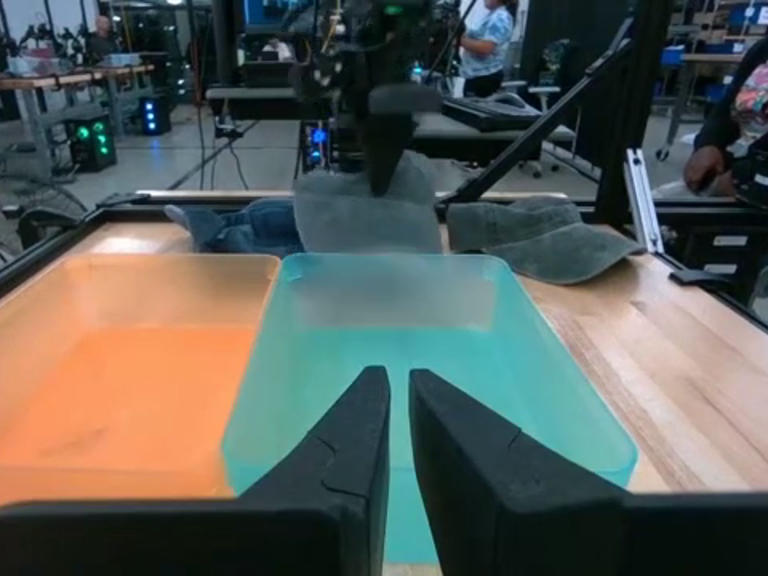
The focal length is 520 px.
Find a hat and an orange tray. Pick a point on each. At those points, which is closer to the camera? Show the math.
Hat: pixel (533, 232), depth ≈ 63.7 cm
Orange tray: pixel (68, 405), depth ≈ 37.1 cm
Comparison: 37.1 < 63.7
Closer: orange tray
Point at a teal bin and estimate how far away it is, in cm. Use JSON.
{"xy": [400, 312], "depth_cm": 46.9}
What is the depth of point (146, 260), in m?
0.45
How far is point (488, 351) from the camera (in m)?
0.44
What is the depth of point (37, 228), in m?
0.68
